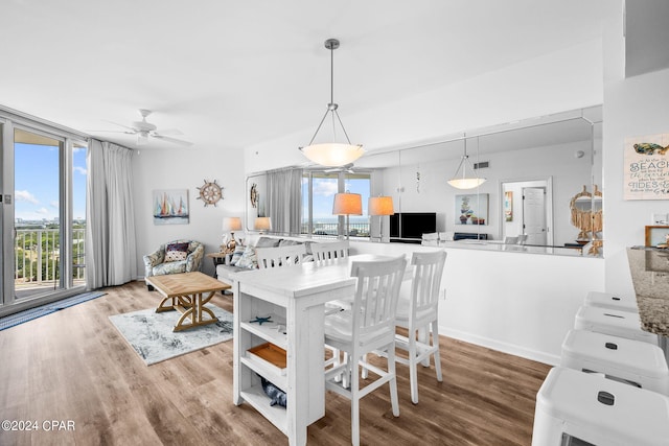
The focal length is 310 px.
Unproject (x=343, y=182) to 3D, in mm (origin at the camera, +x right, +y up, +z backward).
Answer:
(125, 574, -4402)

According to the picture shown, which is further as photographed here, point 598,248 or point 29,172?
point 29,172

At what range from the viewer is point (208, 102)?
3.81 meters

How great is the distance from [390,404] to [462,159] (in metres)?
2.32

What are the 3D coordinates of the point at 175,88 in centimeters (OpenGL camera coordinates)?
(-170, 144, -334)

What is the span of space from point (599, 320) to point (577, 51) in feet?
7.25

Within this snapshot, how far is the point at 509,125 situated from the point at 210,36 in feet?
8.58

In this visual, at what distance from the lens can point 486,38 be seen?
2398 mm

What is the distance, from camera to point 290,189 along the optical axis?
5246 mm

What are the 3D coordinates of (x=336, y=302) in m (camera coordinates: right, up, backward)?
(0.01, -0.64, -2.51)

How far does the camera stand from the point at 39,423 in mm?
1899

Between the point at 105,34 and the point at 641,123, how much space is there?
12.8ft

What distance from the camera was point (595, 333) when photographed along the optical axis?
49.1 inches

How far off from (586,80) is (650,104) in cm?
48

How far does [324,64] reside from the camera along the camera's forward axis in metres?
2.82

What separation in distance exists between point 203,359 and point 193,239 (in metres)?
4.10

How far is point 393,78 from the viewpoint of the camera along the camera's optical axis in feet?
10.2

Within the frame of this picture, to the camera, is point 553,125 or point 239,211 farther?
point 239,211

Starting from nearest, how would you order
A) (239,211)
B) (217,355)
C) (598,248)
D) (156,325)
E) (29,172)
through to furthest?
(598,248) < (217,355) < (156,325) < (29,172) < (239,211)

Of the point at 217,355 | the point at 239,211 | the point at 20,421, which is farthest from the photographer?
the point at 239,211

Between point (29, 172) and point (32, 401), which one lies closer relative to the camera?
point (32, 401)

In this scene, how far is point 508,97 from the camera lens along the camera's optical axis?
112 inches

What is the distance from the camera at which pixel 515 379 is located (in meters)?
2.36
